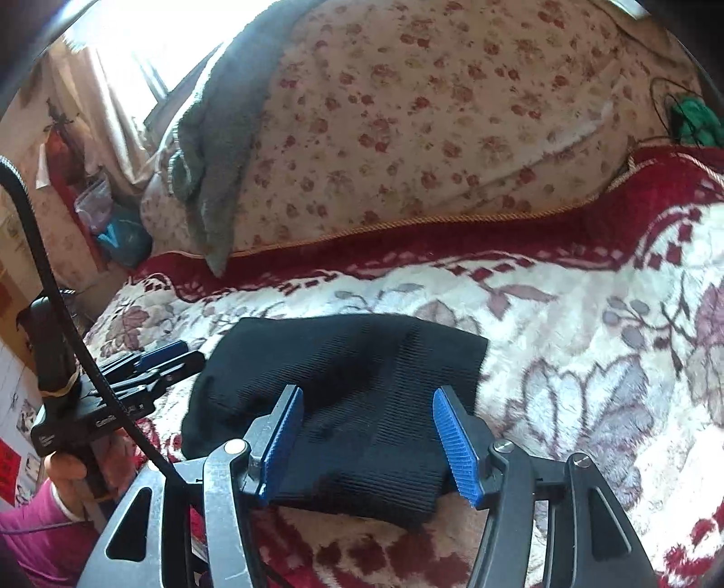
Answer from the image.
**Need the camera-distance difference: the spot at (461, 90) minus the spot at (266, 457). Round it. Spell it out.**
Twenty-four centimetres

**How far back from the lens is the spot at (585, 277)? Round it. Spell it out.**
Twenty-three centimetres

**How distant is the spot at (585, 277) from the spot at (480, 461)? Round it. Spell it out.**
Twenty-eight centimetres

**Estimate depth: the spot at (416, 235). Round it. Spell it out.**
Forty-one centimetres

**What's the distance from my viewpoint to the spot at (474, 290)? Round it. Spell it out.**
Twenty-eight centimetres

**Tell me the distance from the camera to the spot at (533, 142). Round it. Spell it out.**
Twenty-nine centimetres

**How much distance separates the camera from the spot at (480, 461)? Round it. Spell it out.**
Seven centimetres

